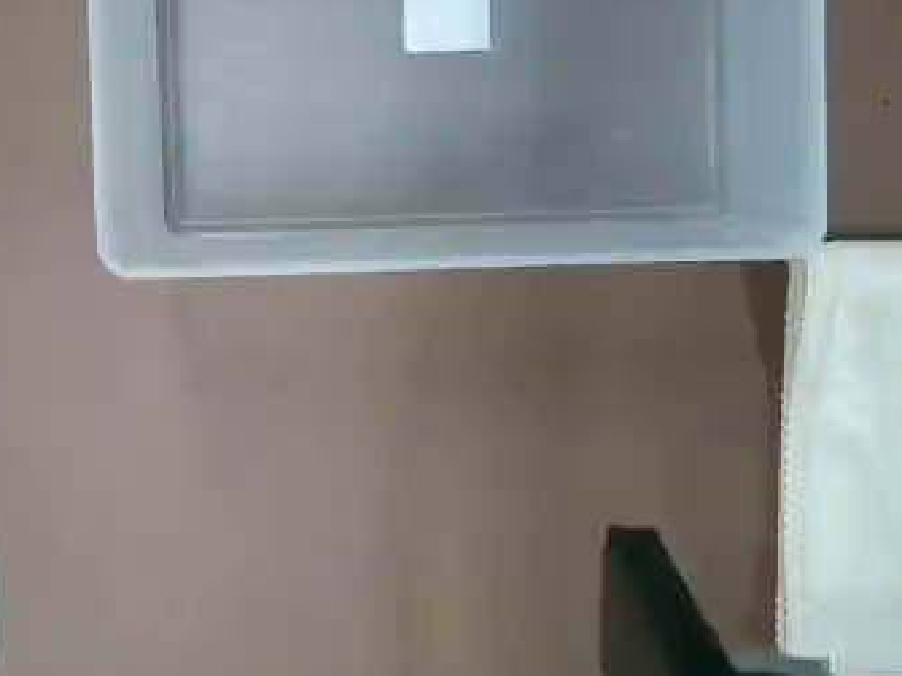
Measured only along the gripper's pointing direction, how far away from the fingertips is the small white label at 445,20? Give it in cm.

~41.9 cm.

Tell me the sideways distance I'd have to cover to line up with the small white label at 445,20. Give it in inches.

1.9 in right.

